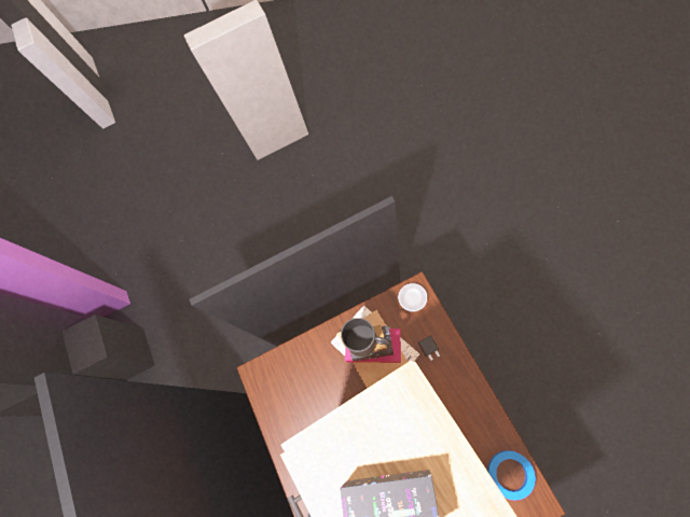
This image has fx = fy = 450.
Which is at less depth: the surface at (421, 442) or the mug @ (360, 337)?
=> the surface at (421, 442)
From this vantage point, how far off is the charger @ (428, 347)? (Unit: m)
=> 1.3 m
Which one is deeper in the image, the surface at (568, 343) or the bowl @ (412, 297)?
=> the surface at (568, 343)
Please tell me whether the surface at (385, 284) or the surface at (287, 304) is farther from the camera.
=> the surface at (385, 284)
